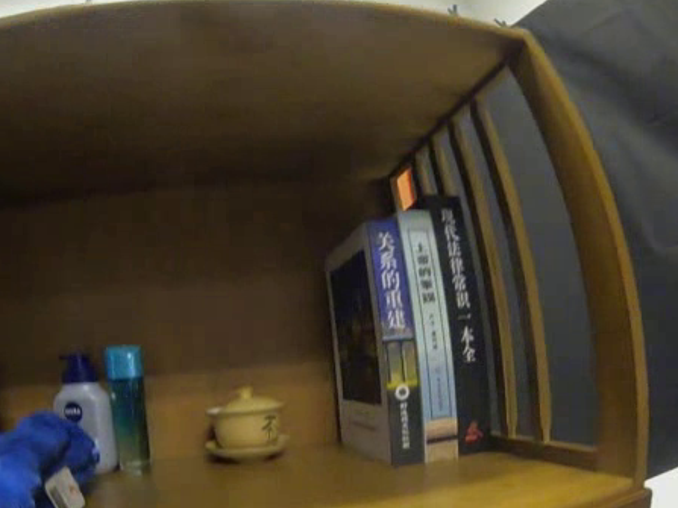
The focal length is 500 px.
Input: Does the gap between the lens and the surface at (288, 220) exceed 0.3 meters? Write 1 for yes and 0 for no.
Output: 1
Input: what depth is the surface at (461, 255) at
Measure in metres.
Output: about 0.479 meters
Input: From the camera, how far is the surface at (507, 417) in metres?
Output: about 0.411 meters
Input: How far is the surface at (408, 486) from where the picture was taken in metres?
Output: about 0.329 meters
Input: Quick one: depth of the surface at (646, 288) in metres?
Output: about 1.081 meters
Input: Estimate the true distance between the surface at (28, 229) and the surface at (288, 220). Measure in metres.
Output: about 0.344 meters
Input: closest to cam between the surface at (28, 229) and the surface at (434, 278)?
Output: the surface at (434, 278)
